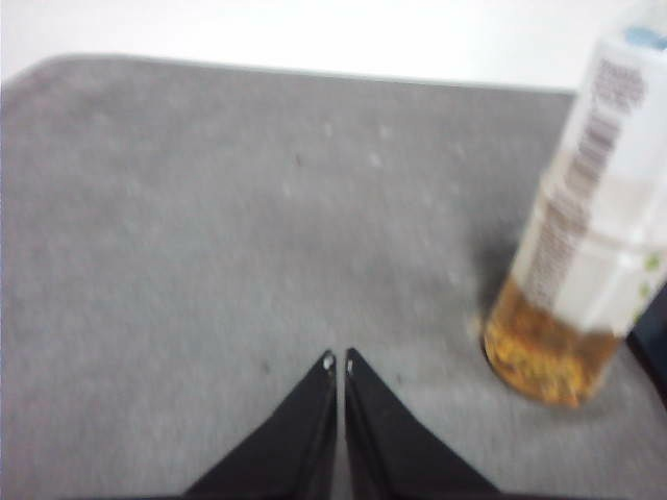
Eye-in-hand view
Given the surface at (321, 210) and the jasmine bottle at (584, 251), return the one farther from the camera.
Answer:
surface at (321, 210)
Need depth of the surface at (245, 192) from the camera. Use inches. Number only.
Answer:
16.2
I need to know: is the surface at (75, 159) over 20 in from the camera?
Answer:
No
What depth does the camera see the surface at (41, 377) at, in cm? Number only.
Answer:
24.4
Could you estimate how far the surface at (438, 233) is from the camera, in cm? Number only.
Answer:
37.9
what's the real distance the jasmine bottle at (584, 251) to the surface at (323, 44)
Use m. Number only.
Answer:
0.557
